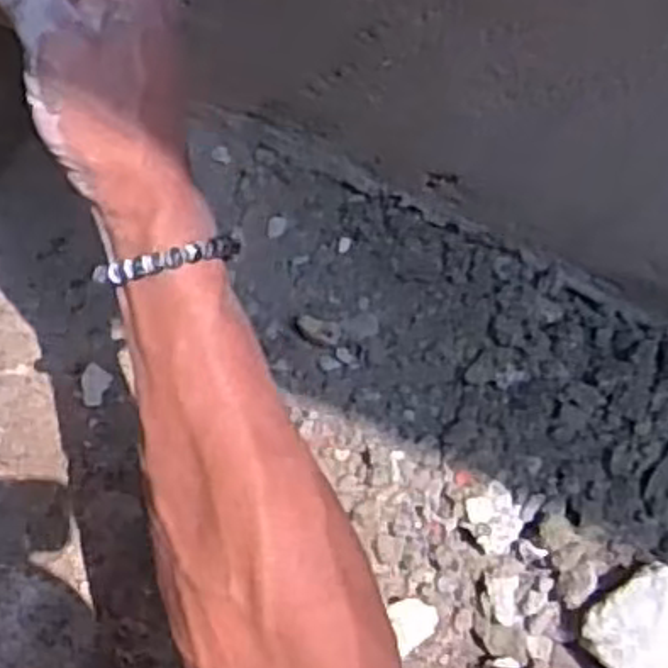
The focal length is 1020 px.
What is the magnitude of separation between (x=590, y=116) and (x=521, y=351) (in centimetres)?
20.0

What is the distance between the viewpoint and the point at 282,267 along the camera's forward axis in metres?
0.705

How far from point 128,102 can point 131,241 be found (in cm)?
5.1

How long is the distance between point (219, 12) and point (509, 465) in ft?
1.103

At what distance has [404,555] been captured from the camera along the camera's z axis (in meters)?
0.670

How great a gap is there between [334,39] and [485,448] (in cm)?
27.5

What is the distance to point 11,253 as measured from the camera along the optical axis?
2.162 feet

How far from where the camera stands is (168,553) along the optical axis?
40.4cm

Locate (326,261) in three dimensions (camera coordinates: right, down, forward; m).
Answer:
(-0.008, -0.046, 0.704)

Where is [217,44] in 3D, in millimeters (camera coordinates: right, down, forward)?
(-66, -154, 577)

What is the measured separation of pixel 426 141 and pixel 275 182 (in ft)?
0.383

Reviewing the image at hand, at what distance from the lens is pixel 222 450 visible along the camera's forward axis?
1.297 ft

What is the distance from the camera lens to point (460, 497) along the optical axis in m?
0.666

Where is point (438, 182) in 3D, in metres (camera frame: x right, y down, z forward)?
(0.060, -0.089, 0.660)

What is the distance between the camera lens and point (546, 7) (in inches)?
18.67

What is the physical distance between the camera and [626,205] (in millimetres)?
608

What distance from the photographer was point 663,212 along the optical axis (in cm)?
59.5
